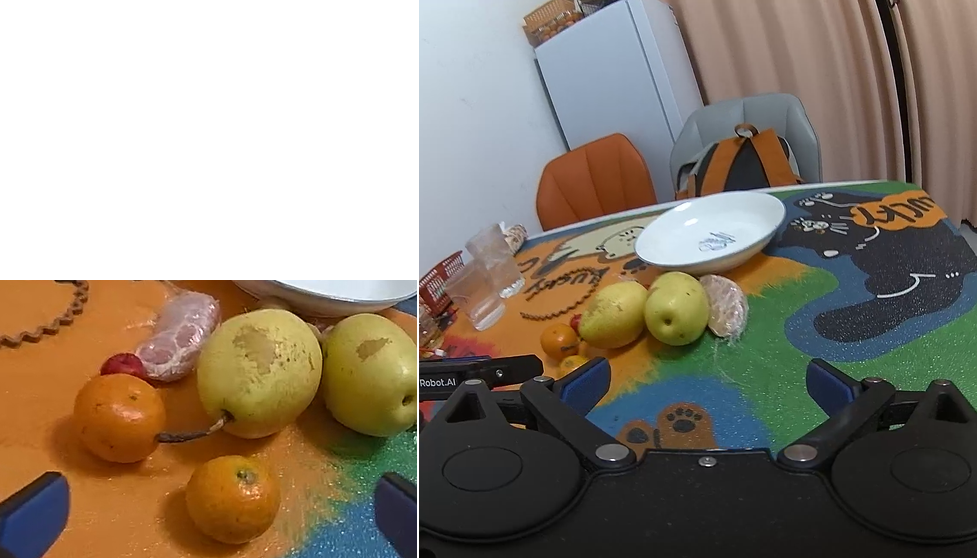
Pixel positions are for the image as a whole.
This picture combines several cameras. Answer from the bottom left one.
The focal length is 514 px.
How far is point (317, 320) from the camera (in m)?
0.358
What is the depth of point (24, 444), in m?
0.238
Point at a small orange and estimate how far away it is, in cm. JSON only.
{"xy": [232, 498], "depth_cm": 20.6}
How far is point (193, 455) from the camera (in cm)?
25.6
